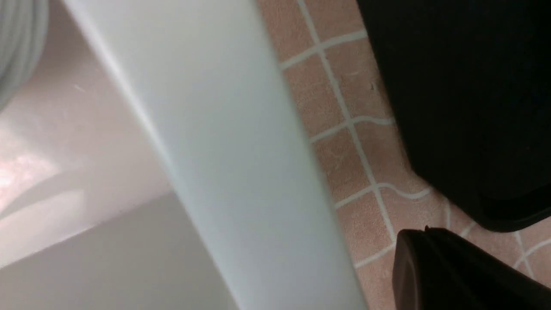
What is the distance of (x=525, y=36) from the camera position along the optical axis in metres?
0.190

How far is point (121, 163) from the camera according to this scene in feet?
0.636

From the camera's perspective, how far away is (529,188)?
215mm

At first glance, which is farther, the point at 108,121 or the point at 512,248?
the point at 512,248

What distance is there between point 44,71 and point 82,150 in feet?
0.130

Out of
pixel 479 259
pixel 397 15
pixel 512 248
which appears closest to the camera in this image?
pixel 479 259

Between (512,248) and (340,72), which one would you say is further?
(512,248)

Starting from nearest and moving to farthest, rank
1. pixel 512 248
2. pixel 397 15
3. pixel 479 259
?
pixel 479 259 → pixel 397 15 → pixel 512 248

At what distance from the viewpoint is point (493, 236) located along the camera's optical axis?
0.222 m

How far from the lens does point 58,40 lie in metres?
0.171

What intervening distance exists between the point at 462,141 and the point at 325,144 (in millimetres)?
72

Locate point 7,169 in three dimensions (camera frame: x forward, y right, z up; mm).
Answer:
(191, -131, -7)

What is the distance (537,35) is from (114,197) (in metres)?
0.225

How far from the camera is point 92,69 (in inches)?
6.99

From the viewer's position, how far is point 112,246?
7.62 inches

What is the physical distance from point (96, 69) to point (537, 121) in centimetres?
22.1

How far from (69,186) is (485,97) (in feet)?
0.696

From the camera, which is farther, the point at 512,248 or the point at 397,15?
the point at 512,248

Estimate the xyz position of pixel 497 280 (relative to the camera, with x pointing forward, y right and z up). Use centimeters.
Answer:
(9.2, 5.3, -3.0)

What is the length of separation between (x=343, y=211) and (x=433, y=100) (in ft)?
0.238

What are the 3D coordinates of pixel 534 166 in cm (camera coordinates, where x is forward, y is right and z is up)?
(21.2, 14.0, -0.6)

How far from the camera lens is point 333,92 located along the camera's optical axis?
0.189 meters

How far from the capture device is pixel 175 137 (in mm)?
57
